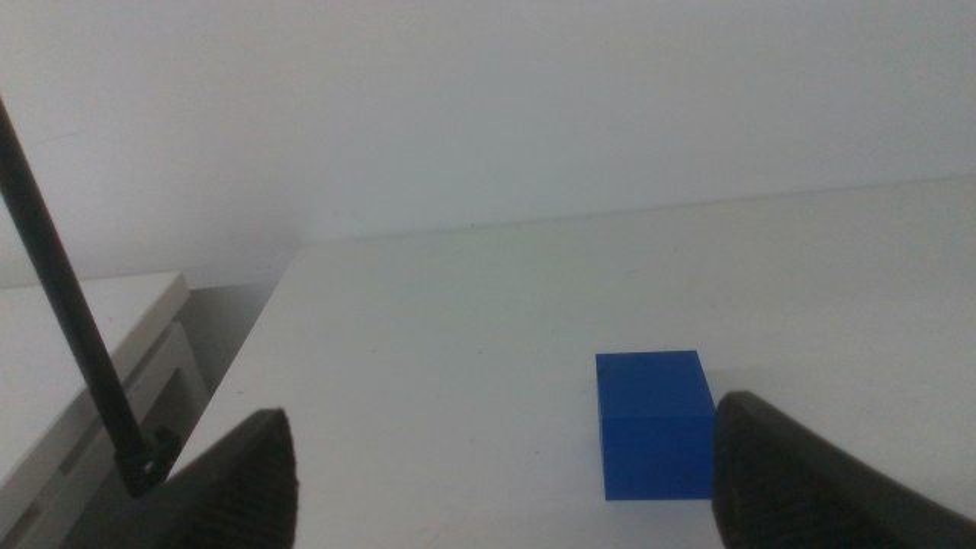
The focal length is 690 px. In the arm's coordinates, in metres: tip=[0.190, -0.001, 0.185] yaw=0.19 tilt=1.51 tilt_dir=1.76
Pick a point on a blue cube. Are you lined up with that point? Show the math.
Blue cube: at (656, 424)
Spot straight below the gripper: below the image
Error right in the image ≈ 0.057 m
Error up in the image ≈ 0.152 m
Image right, in the arm's axes = (cos(yaw), sin(yaw)) = (cos(0.19), sin(0.19)) = (0.982, 0.189)
Image up, in the arm's axes = (-sin(yaw), cos(yaw)) = (-0.189, 0.982)
Move = error right × image right + error up × image up = 0.057 × (0.982, 0.189) + 0.152 × (-0.189, 0.982) = (0.027, 0.160) m
New position = tip + move = (0.190, -0.001) + (0.027, 0.160) = (0.217, 0.159) m
Length of the move = √(0.027² + 0.160²) = 0.162 m
Lined up (within 0.02 m)? 0.162 ≥ 0.02, so no
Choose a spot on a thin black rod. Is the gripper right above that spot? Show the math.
Thin black rod: at (69, 305)
Spot straight below the gripper: below the image
Error right in the image ≈ -0.270 m
Error up in the image ≈ 0.284 m
Image right, in the arm's axes = (cos(yaw), sin(yaw)) = (cos(0.19), sin(0.19)) = (0.982, 0.189)
Image up, in the arm's axes = (-sin(yaw), cos(yaw)) = (-0.189, 0.982)
Move = error right × image right + error up × image up = -0.270 × (0.982, 0.189) + 0.284 × (-0.189, 0.982) = (-0.319, 0.228) m
New position = tip + move = (0.190, -0.001) + (-0.319, 0.228) = (-0.129, 0.227) m
Length of the move = √((-0.319)² + 0.228²) = 0.392 m
Lined up (within 0.02 m)? 0.392 ≥ 0.02, so no
